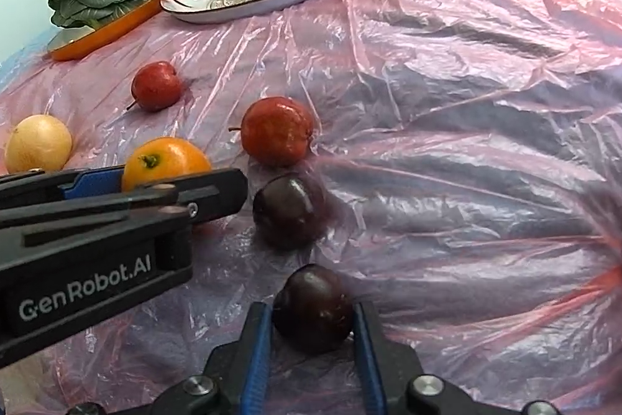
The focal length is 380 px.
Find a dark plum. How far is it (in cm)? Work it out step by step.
Pixel: (313, 325)
Opposite edges: (286, 281), (345, 339)
Apparent size = √((345 - 286)² + (339 - 281)²) = 83 px
True size ≈ 2.6 cm
Depth = focal length · true size / apparent size = 380 · 2.6 / 83 = 11.9 cm
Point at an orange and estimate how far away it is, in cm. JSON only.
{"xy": [164, 163], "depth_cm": 13.7}
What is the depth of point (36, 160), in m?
0.202
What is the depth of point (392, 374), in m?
0.084
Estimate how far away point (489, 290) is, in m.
0.118
